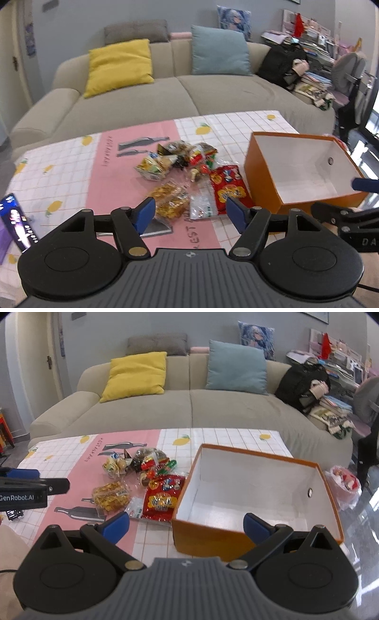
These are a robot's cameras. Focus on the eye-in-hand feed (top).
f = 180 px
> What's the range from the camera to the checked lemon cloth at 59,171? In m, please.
approximately 0.454 m
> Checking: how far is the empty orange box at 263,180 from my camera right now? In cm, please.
approximately 31.9 cm
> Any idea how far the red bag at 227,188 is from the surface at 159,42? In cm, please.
approximately 120.0 cm
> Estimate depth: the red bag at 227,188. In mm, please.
approximately 368 mm
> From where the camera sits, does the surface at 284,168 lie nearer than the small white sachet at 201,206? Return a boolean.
false
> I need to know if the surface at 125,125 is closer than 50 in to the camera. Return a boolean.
true
